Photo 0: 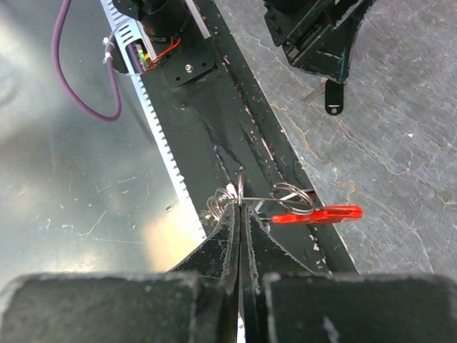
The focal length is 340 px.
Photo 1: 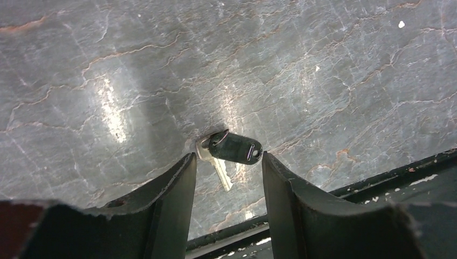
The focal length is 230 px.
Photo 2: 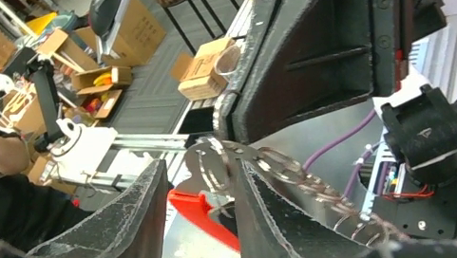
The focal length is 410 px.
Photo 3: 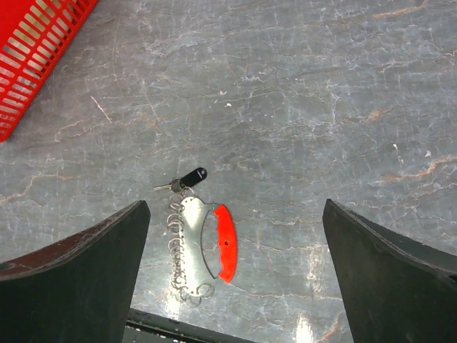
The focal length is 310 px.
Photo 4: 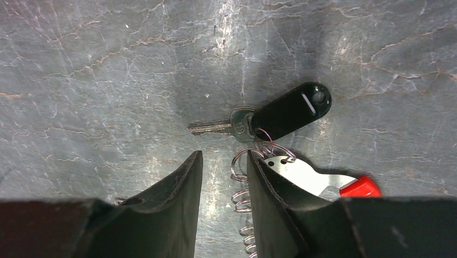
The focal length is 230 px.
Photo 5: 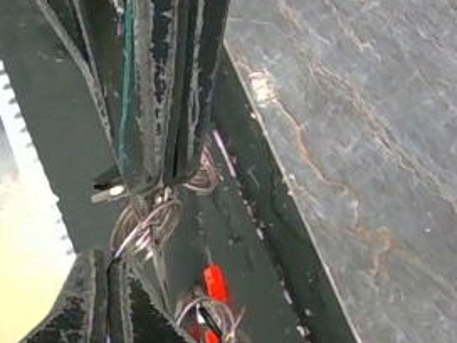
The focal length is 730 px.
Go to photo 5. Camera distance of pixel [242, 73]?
Around 46.9 cm.
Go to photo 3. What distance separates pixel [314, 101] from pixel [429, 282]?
I'd say 45.1 cm.
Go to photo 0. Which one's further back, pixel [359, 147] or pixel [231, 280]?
Pixel [359, 147], I'd say.
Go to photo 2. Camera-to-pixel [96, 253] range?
7.0 cm or so.
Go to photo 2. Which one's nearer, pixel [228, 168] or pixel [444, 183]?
It looks like pixel [228, 168] is nearer.
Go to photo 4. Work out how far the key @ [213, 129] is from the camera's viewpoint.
Approximately 15.7 cm.
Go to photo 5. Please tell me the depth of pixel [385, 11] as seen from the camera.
Its depth is about 46.8 cm.
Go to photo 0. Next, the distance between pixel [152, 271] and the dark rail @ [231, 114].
Just about 21.8 cm.
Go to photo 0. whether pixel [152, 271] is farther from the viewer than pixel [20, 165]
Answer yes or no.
no
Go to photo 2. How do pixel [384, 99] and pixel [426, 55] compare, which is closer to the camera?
Pixel [384, 99] is closer to the camera.
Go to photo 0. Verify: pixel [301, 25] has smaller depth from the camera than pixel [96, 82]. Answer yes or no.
yes
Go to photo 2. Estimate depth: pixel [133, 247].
7.6 cm from the camera.
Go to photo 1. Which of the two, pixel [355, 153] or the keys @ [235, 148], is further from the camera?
I think pixel [355, 153].
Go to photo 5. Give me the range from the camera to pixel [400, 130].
I'd say 45.8 cm.
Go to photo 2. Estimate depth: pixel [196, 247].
About 69.6 cm from the camera.
